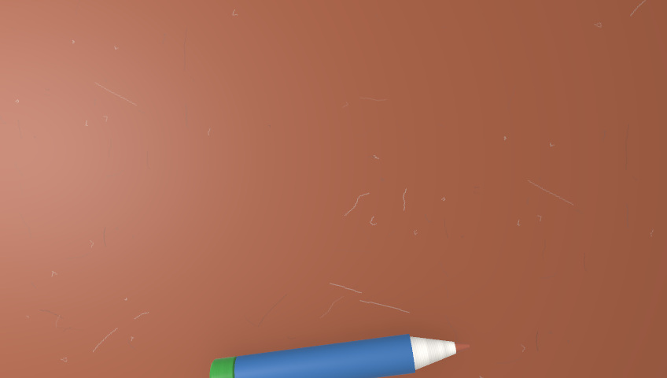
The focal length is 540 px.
- viewer distance to the marker seen at (x=340, y=359): 23.9 centimeters
- Euclidean the point at (x=463, y=248)–the marker seen at (x=340, y=359): 7.6 centimeters
- distance from camera to the point at (x=210, y=70): 25.7 centimeters
- direct distance the point at (x=418, y=361)–the point at (x=474, y=287): 4.4 centimeters
- the point at (x=71, y=187) distance from the point at (x=210, y=70): 8.8 centimeters
- range to the point at (x=463, y=248): 25.2 centimeters
- distance from camera to the point at (x=418, y=361): 23.8 centimeters
- depth reading for the point at (x=71, y=187): 26.1 centimeters
